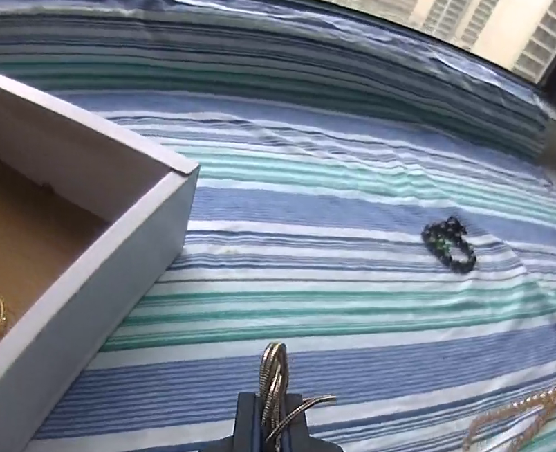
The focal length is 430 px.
1. farther from camera: the folded striped cushion @ 201,39 or the white box @ 132,248?
the folded striped cushion
2. The point at 303,77 or the point at 347,343: which one is nearer the camera?
the point at 347,343
3. Tell me whether the point at 423,151 is closer to the camera than the point at 94,105. (yes/no)
no
4. Which is nearer in depth, the point at 170,394 or the point at 260,190?
the point at 170,394
5. Tell me how far into the scene the point at 235,241 sits, measured from the camera. Spell it out.
forty-two centimetres
6. Kindly provide the distance between the white box @ 132,248 and the folded striped cushion @ 201,39. Spell it out.
forty-one centimetres
